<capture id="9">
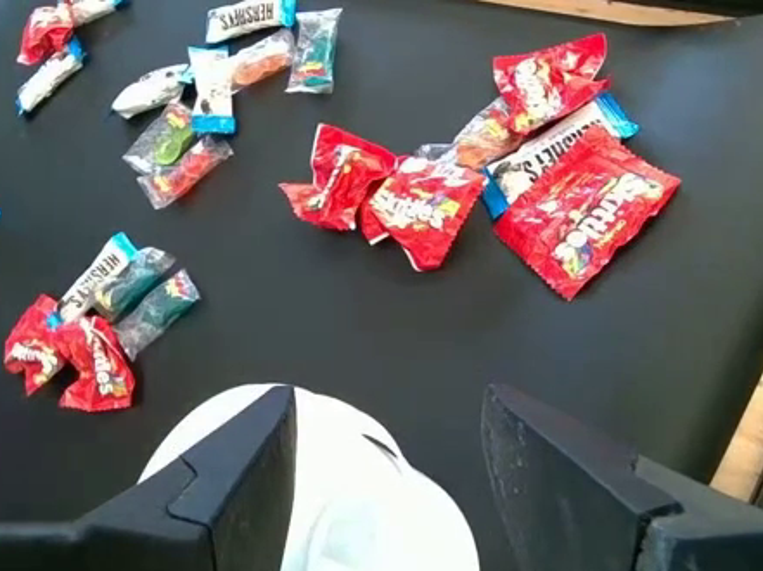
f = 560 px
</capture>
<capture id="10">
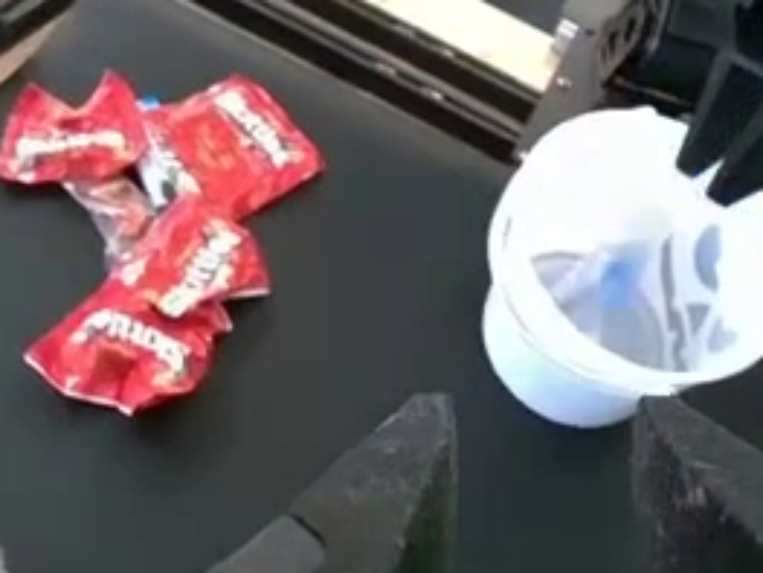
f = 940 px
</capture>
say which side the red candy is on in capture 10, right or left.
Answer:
left
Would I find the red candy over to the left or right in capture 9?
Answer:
right
